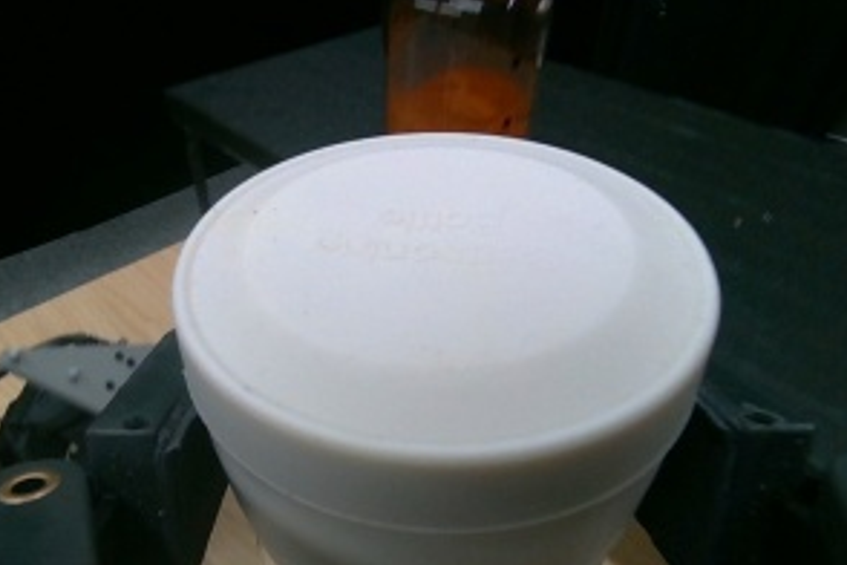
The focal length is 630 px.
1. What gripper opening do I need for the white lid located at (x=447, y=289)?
0.052 m
